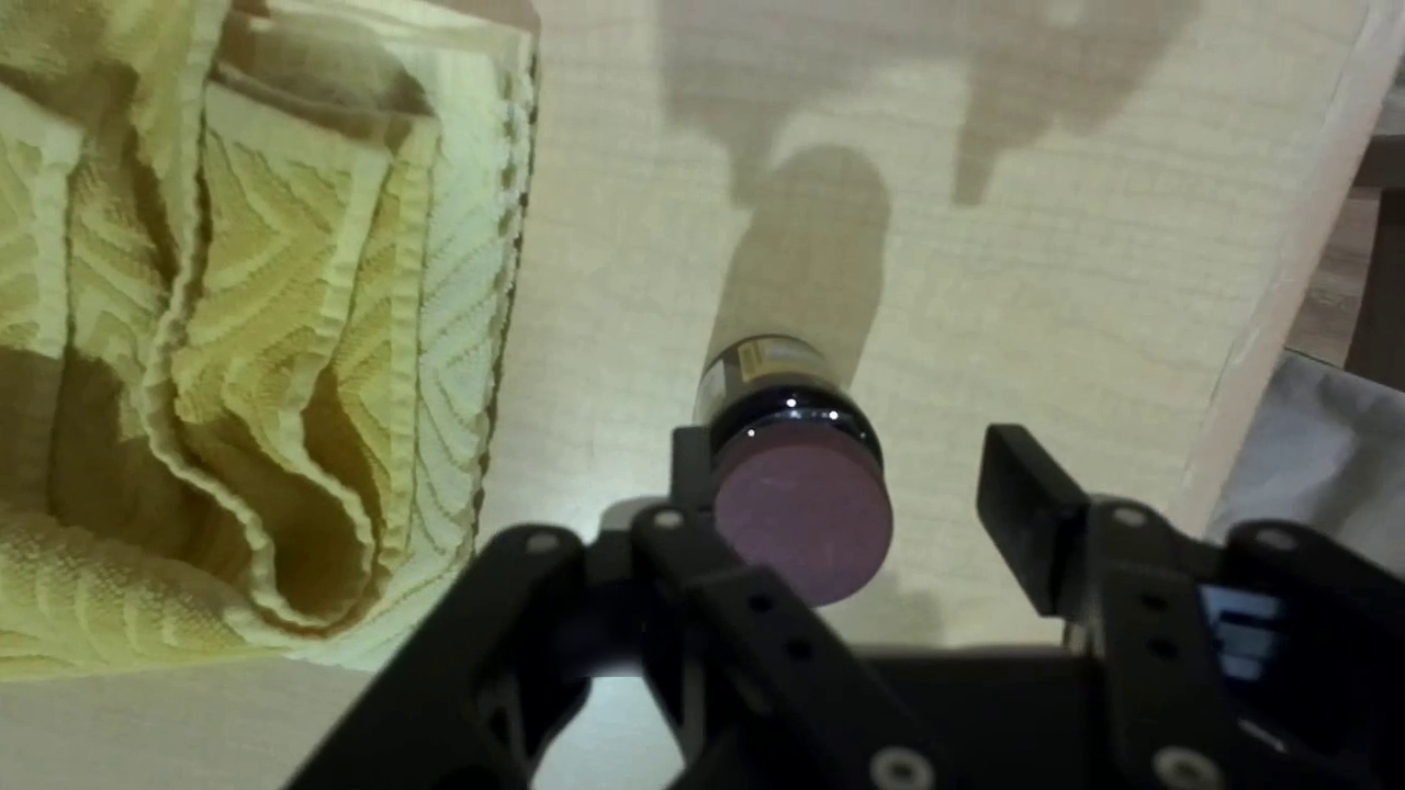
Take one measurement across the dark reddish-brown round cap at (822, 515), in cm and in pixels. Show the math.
Real size: about 4.0 cm
Edges: (725, 447), (883, 558)
Apparent size = sqrt((883 - 725)^2 + (558 - 447)^2) = 193 px
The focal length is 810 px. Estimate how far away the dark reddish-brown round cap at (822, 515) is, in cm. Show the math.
Distance from the camera = focal length * real size / apparent size = 810 * 4.0 / 193 = 16.8 cm
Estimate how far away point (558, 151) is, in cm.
23.8
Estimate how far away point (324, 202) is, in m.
0.201
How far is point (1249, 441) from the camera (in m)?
0.368
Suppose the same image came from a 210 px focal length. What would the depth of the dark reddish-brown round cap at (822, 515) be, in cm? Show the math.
Distance from the camera = focal length * real size / apparent size = 210 * 4.0 / 193 = 4.4 cm
